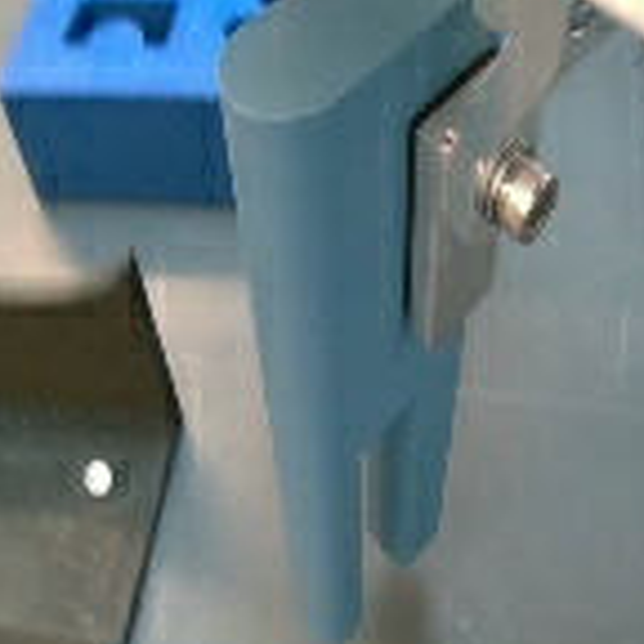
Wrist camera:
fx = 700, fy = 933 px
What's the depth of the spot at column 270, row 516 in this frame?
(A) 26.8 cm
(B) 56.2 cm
A
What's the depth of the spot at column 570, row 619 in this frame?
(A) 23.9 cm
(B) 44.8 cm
A
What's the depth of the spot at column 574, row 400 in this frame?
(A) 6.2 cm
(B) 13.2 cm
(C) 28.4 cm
C
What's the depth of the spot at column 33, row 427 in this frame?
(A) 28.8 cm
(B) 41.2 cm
A
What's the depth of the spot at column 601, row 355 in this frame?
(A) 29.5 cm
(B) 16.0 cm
A
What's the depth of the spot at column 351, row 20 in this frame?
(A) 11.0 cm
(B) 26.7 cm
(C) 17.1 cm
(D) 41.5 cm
A
